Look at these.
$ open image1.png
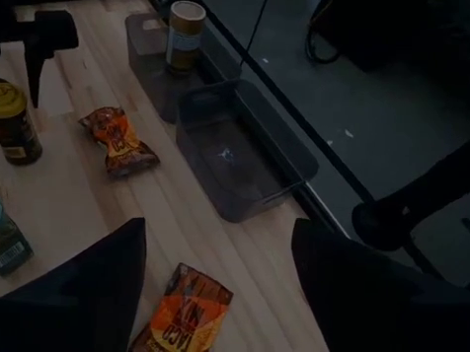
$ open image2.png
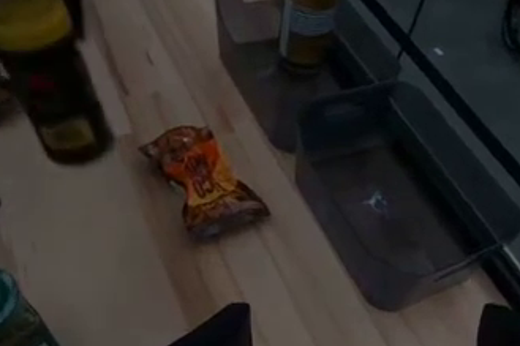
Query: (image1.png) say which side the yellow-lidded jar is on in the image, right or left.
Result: left
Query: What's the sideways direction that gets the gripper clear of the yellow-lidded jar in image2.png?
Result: right
